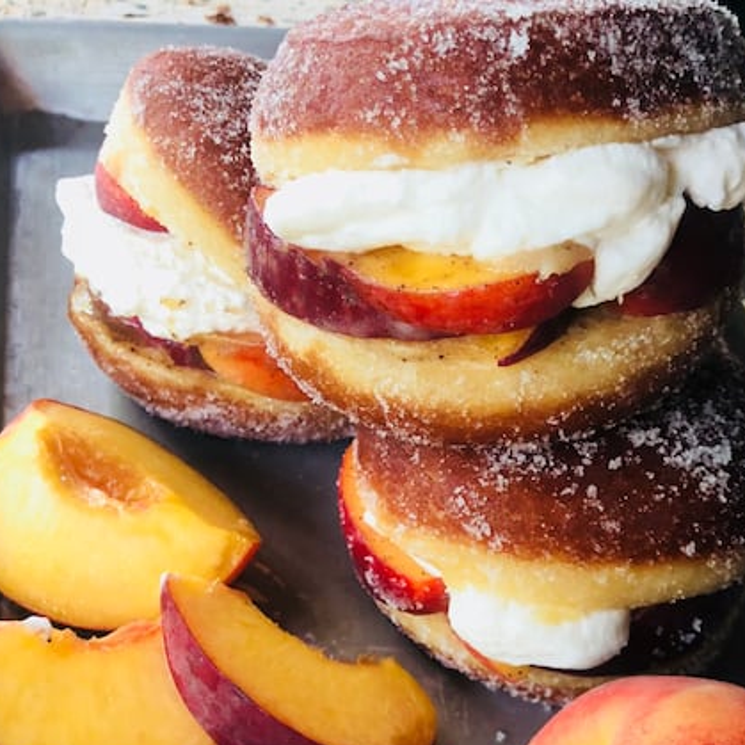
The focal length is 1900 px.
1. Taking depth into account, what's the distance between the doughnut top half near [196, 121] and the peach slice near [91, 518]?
8.6 centimeters
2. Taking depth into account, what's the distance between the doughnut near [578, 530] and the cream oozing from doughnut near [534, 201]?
6.5 centimeters
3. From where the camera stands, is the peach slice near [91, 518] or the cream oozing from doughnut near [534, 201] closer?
the cream oozing from doughnut
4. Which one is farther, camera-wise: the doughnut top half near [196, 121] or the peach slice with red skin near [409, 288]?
the doughnut top half
